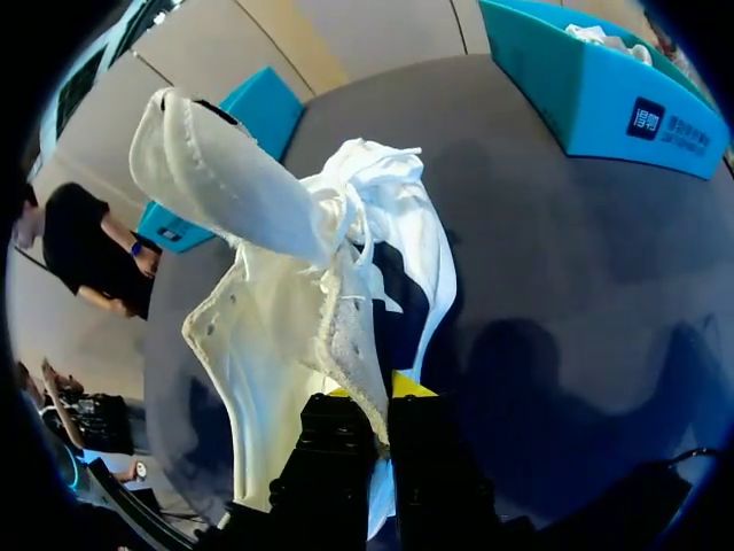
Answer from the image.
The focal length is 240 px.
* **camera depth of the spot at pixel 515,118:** 22cm.
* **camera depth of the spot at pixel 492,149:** 21cm.
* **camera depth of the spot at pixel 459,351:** 17cm.
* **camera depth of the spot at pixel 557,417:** 13cm.
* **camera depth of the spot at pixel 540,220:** 18cm.
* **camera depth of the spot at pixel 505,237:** 19cm.
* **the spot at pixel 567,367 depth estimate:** 14cm.
